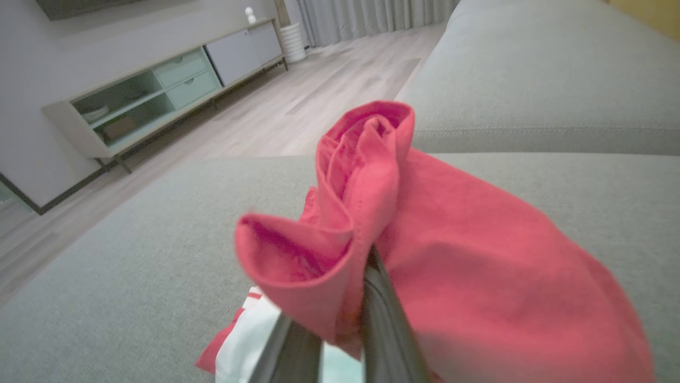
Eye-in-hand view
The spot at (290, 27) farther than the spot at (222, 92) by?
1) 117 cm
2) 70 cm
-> 2
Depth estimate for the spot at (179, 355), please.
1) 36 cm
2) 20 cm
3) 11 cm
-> 2
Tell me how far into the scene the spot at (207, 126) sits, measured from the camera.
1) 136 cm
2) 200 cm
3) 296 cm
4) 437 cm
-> 2
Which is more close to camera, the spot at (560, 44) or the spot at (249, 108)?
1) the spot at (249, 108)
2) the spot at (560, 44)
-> 2
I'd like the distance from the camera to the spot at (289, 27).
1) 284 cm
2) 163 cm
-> 1
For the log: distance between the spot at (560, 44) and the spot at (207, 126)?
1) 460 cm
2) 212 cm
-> 2
